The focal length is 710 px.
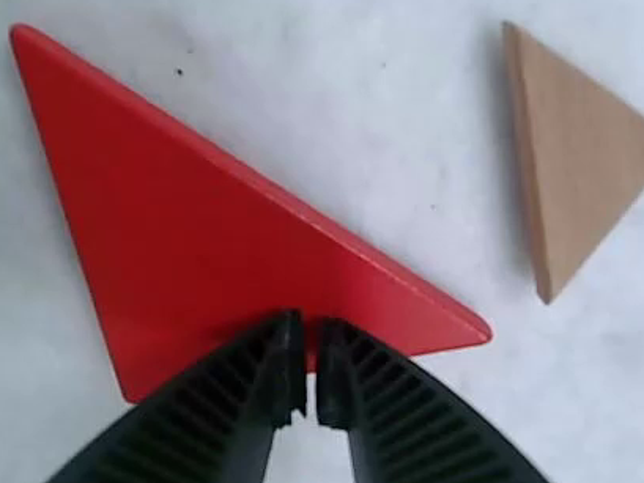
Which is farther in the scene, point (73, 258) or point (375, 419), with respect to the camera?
point (73, 258)

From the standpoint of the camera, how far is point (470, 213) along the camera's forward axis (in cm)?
12.3

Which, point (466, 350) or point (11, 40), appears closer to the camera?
point (11, 40)

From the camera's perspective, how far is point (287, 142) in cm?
12.1

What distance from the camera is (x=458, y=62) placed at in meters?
0.12

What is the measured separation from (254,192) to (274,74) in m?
0.02

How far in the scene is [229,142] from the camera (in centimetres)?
12.1

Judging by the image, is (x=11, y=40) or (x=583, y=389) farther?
(x=583, y=389)

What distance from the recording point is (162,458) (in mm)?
91

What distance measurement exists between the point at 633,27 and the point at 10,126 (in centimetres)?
10.5

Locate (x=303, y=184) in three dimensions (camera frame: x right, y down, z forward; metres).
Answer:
(-0.003, -0.010, 0.123)

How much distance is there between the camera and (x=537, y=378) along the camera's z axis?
0.13m

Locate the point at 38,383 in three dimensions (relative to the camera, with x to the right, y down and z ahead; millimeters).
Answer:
(-54, 27, 138)

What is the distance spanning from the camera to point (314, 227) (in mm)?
116

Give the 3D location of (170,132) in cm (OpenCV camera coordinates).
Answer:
(-2.4, -1.7, 11.3)

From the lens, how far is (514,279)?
0.13 metres

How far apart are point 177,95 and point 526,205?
2.46 inches

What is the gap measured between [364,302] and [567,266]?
34 mm

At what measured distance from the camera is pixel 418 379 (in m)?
0.11

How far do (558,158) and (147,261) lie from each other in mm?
69
